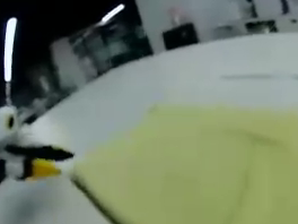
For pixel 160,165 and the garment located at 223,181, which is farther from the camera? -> Pixel 160,165
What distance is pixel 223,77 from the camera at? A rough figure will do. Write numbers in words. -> Fifty-two centimetres
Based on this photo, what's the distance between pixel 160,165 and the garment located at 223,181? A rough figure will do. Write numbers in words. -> Nine centimetres
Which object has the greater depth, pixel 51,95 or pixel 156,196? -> Pixel 51,95
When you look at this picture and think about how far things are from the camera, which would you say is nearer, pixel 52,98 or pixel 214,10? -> Pixel 214,10
